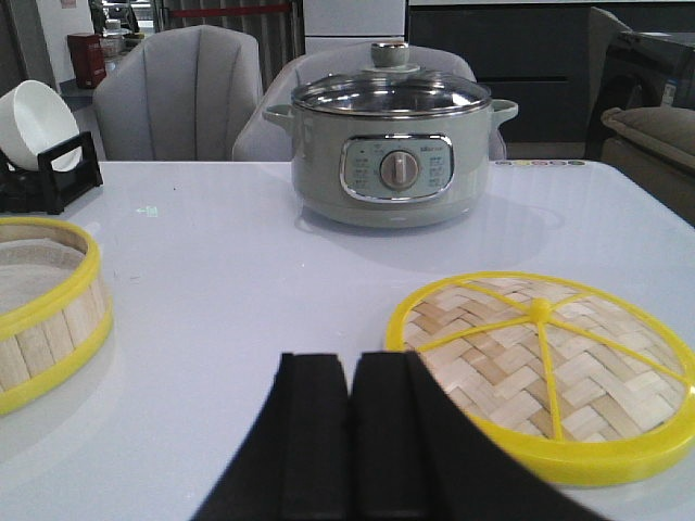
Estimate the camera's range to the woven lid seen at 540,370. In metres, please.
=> The woven lid seen at 540,370 sits about 0.346 metres away.
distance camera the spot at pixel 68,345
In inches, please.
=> Looks like 15.6 inches.
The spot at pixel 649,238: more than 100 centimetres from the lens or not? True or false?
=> false
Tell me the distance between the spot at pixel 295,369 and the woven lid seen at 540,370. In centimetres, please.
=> It's about 28.0 centimetres.
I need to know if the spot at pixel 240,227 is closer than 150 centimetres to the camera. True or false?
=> true
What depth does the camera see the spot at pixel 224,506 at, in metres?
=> Roughly 0.070 metres from the viewpoint.
